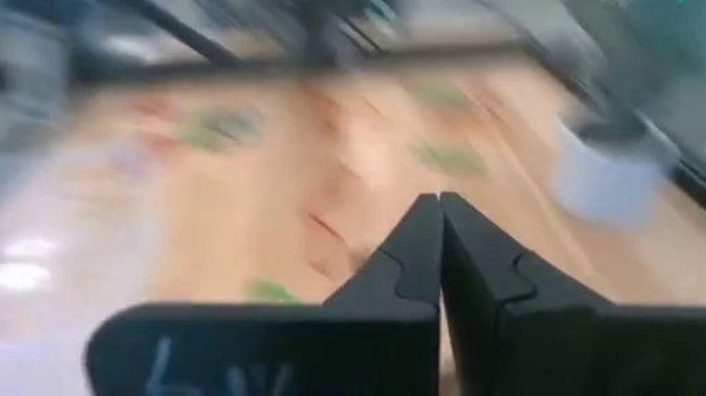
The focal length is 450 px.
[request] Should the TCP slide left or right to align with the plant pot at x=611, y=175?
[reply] right
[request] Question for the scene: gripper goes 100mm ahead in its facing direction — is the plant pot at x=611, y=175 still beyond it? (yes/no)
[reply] Yes.
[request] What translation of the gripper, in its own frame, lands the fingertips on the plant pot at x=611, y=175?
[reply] 189mm to the right, then 108mm down, then 269mm forward.
